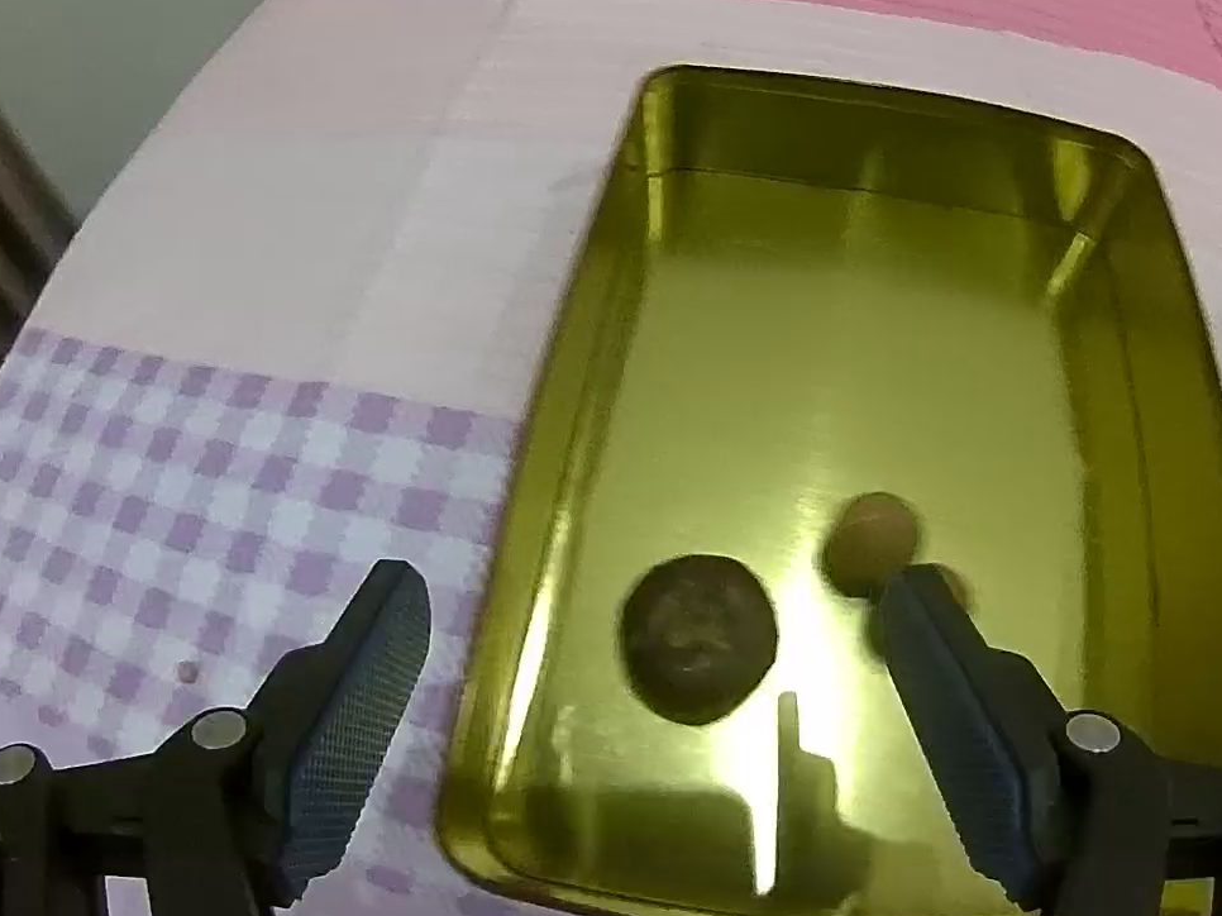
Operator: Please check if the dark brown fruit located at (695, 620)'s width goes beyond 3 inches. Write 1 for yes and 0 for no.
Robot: 0
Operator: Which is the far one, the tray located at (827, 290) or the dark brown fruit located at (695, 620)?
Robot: The tray
